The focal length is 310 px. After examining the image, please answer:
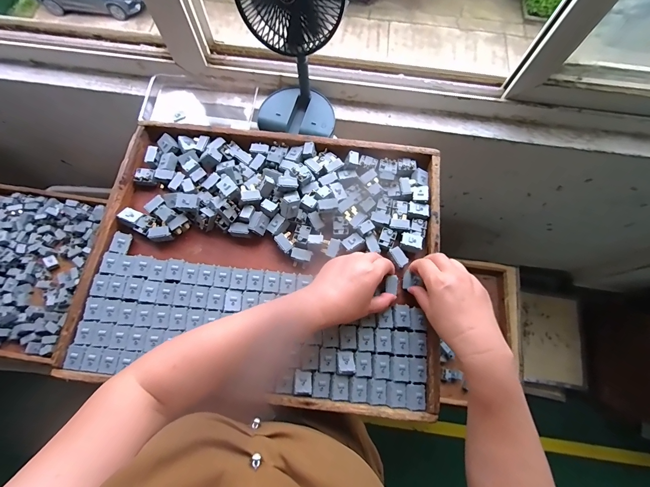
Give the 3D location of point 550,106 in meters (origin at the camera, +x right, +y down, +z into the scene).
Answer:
(0.462, -0.280, 0.627)

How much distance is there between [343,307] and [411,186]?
9.11 inches

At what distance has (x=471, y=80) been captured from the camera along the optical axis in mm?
670

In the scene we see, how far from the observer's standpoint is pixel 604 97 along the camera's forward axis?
0.607 metres

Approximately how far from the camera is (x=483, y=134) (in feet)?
2.194

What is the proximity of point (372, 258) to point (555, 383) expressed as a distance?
149.5 centimetres

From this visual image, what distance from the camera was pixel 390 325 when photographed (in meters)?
0.418

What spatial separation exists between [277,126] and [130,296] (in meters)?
0.438

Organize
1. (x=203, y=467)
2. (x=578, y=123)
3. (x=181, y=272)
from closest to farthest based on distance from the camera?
(x=203, y=467) → (x=181, y=272) → (x=578, y=123)

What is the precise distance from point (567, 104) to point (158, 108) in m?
0.887

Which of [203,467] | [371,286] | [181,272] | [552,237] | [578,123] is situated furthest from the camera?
[552,237]

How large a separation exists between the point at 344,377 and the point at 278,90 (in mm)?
608

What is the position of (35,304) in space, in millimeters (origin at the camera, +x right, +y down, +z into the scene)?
(-706, 148, 745)

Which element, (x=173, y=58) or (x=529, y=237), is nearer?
(x=173, y=58)

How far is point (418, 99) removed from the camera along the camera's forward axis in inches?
25.97

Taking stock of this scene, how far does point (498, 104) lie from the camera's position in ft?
2.115

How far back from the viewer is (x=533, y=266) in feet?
4.561

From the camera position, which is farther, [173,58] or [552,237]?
[552,237]

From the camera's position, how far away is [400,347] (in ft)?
1.342

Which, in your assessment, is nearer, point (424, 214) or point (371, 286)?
point (371, 286)

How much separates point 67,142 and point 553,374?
2.232 meters

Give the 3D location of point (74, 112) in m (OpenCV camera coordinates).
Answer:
(-0.907, -0.473, 1.107)

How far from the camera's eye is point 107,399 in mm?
286
